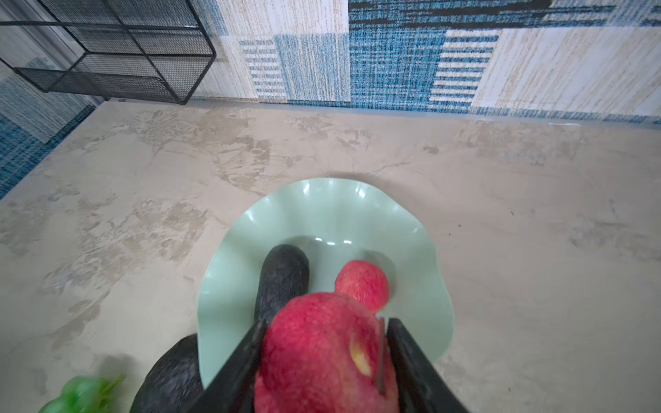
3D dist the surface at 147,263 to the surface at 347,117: 0.37 meters
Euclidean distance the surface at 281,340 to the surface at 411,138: 0.35 meters
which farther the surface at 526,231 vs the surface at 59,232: the surface at 59,232
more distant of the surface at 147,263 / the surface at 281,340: the surface at 147,263
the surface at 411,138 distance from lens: 0.37 meters
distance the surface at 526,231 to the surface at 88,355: 0.53 meters
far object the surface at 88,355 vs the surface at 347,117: the surface at 347,117
